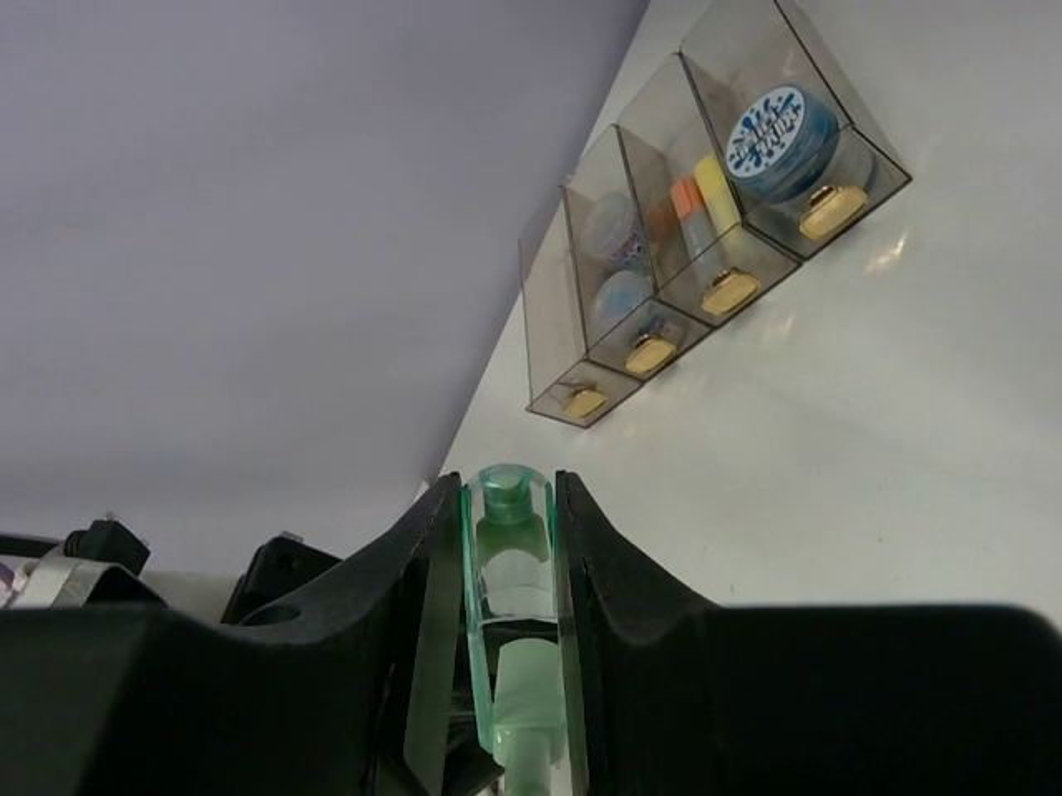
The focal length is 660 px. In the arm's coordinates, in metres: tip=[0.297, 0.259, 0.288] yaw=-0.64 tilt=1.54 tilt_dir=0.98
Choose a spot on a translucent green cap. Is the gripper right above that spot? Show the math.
Translucent green cap: pixel (508, 493)
Spot straight below the gripper: (1033, 663)
Error right in the picture ≈ 0.008 m, ignoring height (the point only appears left of the landing spot because of the viewpoint)
Error up in the picture ≈ -0.007 m, ignoring height (the point only appears above the landing spot because of the viewpoint)
Picture right, in the arm's axes = (cos(yaw), sin(yaw)) = (cos(-0.64), sin(-0.64)) = (0.802, -0.597)
Picture up, in the arm's axes = (-sin(yaw), cos(yaw)) = (0.597, 0.802)
Move = error right × picture right + error up × picture up = 0.008 × (0.802, -0.597) + (-0.007) × (0.597, 0.802) = (0.002, -0.010) m
Goal = tip + move = (0.297, 0.259) + (0.002, -0.010) = (0.299, 0.249) m
Distance to move = √(0.002² + (-0.010)²) = 0.010 m
Lined up (within 0.02 m)? 0.010 < 0.02, so yes
